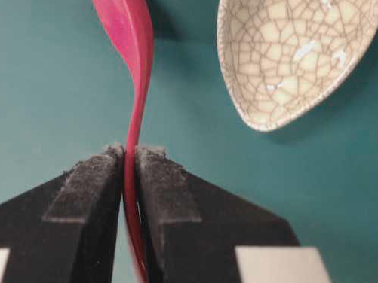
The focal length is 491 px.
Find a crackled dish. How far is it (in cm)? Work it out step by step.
Location: (297, 32)
Endpoints: (217, 40), (372, 40)
Apparent size = 372 - 217 = 155 px
Actual size ~ 6.0 cm
Depth = focal length * actual size / apparent size = 491 * 6.0 / 155 = 19.0 cm
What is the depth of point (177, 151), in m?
0.236
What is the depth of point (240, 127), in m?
0.230
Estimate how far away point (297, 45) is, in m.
0.212
